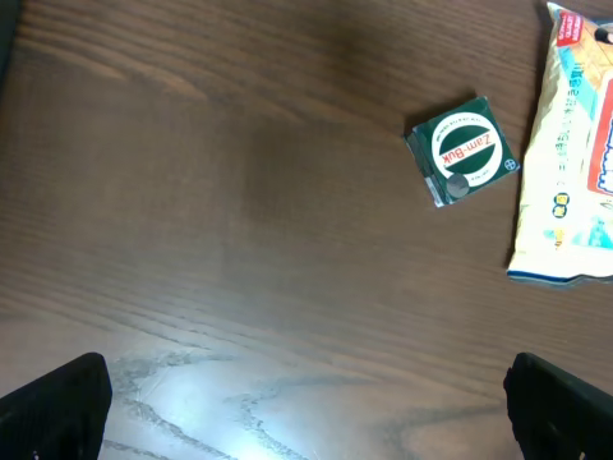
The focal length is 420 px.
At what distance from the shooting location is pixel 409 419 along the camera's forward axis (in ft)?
1.030

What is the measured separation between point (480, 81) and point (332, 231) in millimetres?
175

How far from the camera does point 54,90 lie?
0.293 metres

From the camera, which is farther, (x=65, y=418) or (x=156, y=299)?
(x=156, y=299)

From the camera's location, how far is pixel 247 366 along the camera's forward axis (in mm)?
300

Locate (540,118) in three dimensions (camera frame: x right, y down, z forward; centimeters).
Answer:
(18.1, -8.6, 31.9)

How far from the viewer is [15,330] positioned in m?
0.280

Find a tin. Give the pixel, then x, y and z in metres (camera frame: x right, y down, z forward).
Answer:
[464, 147], at (0.116, -0.061, 0.305)

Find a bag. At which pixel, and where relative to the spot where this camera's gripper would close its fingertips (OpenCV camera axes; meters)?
(608,142), offset (0.217, -0.096, 0.199)

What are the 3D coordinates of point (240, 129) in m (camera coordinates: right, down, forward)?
(-0.049, -0.075, 0.310)

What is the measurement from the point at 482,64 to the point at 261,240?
231mm

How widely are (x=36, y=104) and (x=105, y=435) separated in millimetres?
238

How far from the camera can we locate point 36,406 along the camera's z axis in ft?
0.239

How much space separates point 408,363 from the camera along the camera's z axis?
316 millimetres

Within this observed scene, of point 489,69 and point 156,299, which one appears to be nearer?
point 156,299

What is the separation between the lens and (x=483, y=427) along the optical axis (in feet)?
1.054

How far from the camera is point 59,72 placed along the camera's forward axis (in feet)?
0.967

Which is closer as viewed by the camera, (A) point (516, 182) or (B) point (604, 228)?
(B) point (604, 228)

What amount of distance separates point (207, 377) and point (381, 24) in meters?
0.301
